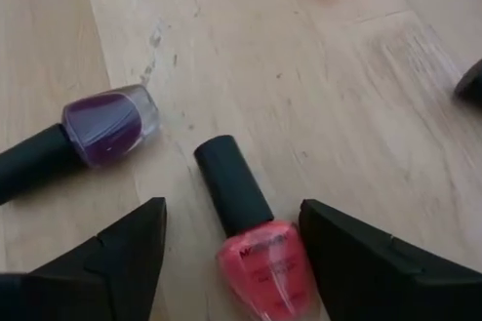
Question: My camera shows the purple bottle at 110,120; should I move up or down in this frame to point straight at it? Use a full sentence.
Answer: Per the wrist feed, pointing the jaws at the purple bottle at 110,120 needs a move up.

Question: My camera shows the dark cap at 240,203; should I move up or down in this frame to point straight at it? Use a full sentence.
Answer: Per the wrist feed, pointing the jaws at the dark cap at 240,203 needs a move up.

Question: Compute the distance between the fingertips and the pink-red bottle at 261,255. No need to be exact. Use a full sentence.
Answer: The pink-red bottle at 261,255 lies roughly 3 centimeters from the fingertips.

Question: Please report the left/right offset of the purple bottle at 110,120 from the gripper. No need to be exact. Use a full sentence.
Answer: The side offset from the fingertips to the purple bottle at 110,120 works out to 4 centimeters to the left.

